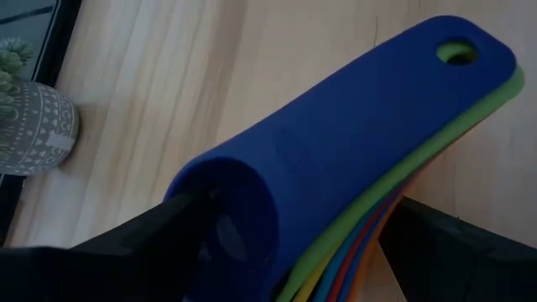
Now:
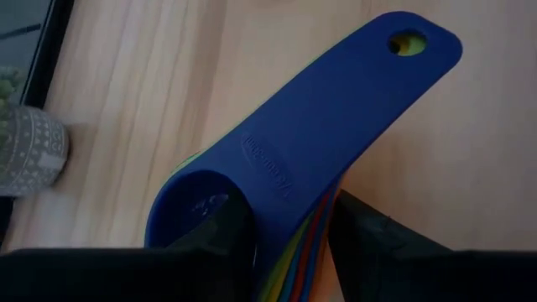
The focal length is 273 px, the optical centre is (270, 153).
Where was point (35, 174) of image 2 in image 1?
[43, 153]
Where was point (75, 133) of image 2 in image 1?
[85, 113]
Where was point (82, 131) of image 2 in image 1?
[93, 111]
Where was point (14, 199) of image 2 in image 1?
[24, 178]
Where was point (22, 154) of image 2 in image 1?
[29, 133]
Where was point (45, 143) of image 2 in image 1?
[54, 122]
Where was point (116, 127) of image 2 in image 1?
[127, 108]
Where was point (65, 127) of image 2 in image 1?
[75, 107]
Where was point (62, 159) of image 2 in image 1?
[71, 140]
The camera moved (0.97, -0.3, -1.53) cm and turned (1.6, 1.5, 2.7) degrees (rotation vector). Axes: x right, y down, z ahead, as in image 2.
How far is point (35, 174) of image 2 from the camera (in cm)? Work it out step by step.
Match in image 1: (43, 153)
Lens distortion: small
Corrected for the turn = (43, 153) rotated by (-1.6, -1.5, -2.7) degrees = (31, 172)
Disparity in x = 31 − 35 = -4 px, too small to triangulate
Depth ≈ 26.2 cm
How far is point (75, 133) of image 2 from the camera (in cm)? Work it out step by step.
Match in image 1: (85, 113)
Lens distortion: small
Corrected for the turn = (85, 113) rotated by (-1.6, -1.5, -2.7) degrees = (73, 129)
Disparity in y = 129 − 133 = -4 px, too small to triangulate
Depth ≈ 29.8 cm
